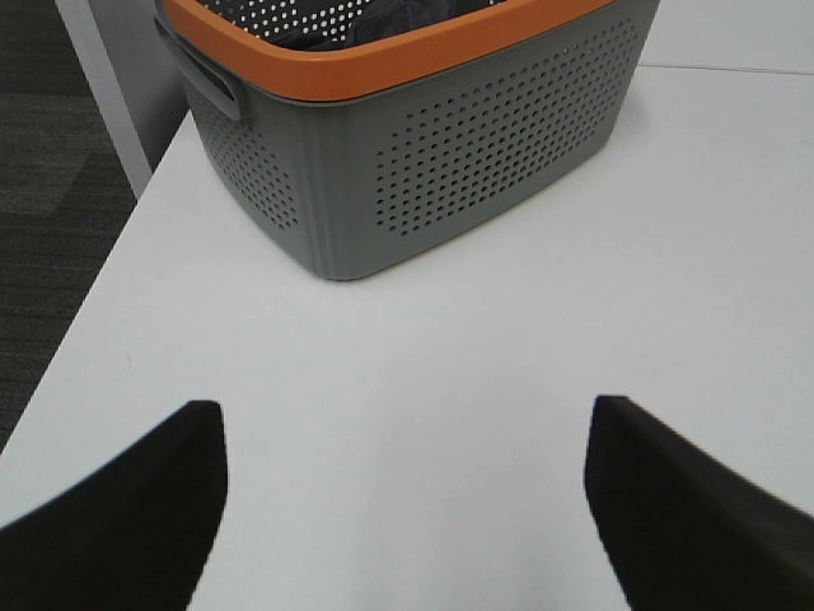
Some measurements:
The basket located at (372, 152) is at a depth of 382 millimeters.
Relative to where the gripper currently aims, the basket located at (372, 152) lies 16 millimeters left and 8 millimeters up.
